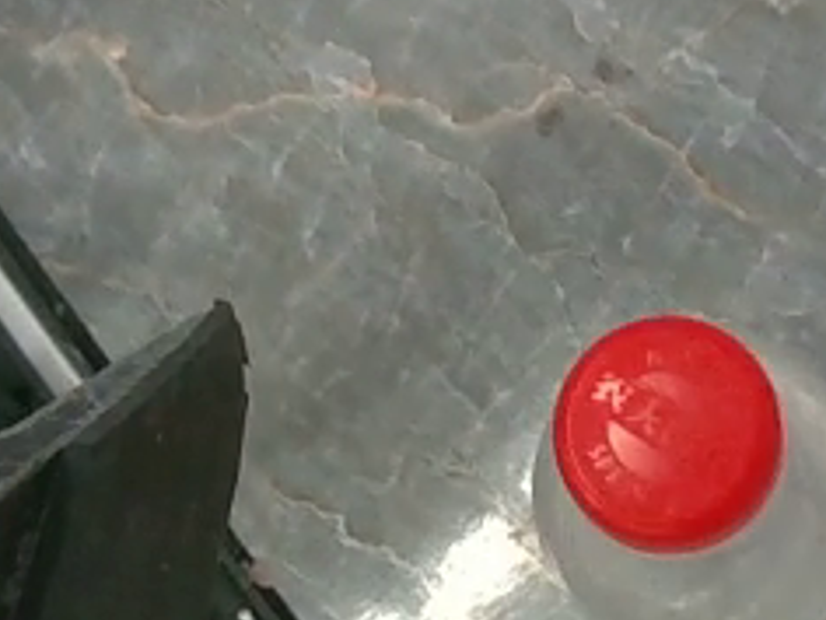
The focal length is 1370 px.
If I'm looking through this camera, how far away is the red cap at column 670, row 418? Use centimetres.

18.4 centimetres

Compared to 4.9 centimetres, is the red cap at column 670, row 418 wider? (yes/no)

no

